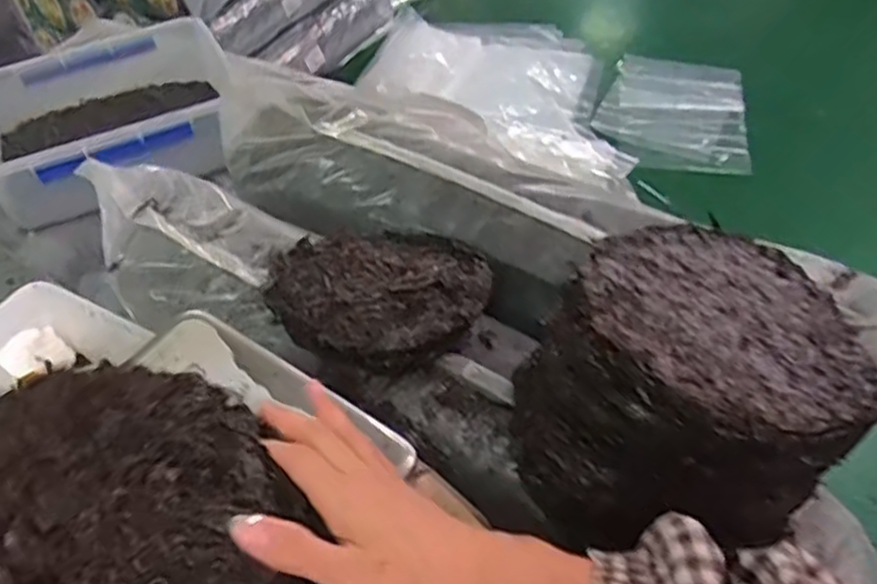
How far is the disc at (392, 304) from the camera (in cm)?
69.7
